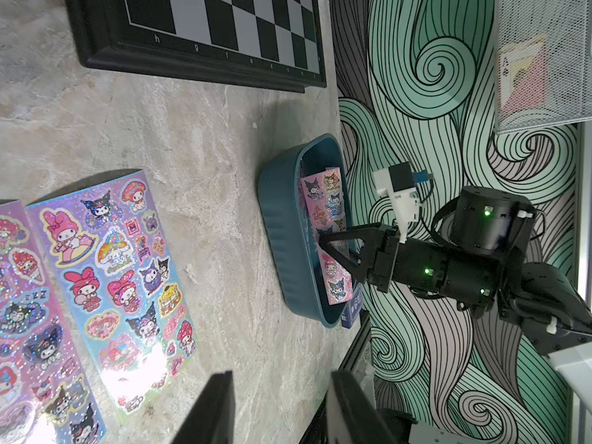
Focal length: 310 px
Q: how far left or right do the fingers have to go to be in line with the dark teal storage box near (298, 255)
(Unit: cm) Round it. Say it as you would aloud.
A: Right by two centimetres
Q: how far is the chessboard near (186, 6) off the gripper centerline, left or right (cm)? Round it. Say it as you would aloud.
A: Left by eight centimetres
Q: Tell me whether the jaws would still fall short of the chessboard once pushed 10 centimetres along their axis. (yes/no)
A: Yes
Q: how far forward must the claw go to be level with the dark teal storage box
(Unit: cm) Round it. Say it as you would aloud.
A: Twenty-six centimetres
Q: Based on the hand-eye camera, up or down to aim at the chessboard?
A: Up
